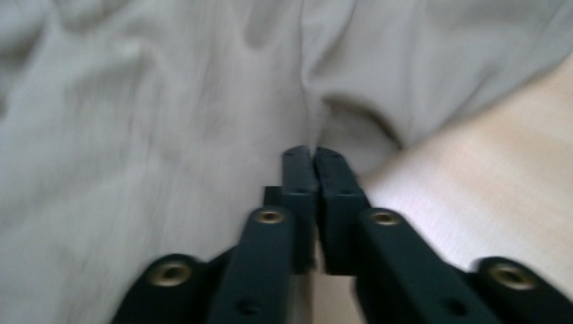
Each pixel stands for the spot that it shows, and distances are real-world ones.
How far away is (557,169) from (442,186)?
2.29 inches

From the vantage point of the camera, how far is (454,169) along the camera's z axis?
146 millimetres

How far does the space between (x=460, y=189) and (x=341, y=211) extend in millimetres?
91

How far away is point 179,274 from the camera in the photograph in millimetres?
59

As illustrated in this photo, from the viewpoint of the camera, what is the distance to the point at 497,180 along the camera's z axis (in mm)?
142

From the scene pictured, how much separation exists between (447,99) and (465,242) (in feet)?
0.25

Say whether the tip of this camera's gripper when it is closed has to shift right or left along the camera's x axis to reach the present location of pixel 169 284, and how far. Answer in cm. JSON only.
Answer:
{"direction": "left", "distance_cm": 3.1}

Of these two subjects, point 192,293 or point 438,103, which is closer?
point 192,293

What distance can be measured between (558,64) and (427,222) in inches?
5.22

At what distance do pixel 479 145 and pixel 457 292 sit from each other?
0.12 m

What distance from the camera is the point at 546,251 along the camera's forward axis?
12.9 centimetres

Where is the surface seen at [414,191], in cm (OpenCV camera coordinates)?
(6.0, 1.3, 13.6)

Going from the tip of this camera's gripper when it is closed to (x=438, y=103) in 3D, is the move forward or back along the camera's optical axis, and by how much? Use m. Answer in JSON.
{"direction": "forward", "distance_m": 0.044}

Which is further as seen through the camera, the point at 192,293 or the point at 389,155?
the point at 389,155

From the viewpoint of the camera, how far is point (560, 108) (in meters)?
0.16

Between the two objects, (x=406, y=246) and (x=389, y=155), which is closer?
(x=406, y=246)

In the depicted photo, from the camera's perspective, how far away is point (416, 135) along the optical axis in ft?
0.50

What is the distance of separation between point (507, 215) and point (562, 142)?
0.05 meters

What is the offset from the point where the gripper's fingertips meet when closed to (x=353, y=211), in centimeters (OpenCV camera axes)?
(1.0, 0.5, -3.1)

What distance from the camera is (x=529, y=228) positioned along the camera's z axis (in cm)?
13.3

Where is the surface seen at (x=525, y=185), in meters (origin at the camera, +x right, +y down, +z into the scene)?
(0.116, 0.011, 0.141)

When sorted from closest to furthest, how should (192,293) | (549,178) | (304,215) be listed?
(192,293) → (304,215) → (549,178)

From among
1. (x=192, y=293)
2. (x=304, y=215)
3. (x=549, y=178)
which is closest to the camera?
(x=192, y=293)

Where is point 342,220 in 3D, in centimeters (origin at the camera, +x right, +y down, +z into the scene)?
(1.6, 1.6, 8.2)

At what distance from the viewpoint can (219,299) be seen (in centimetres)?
5.1

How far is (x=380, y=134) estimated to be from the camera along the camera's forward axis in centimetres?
15.6

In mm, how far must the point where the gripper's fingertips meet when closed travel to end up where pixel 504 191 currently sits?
101
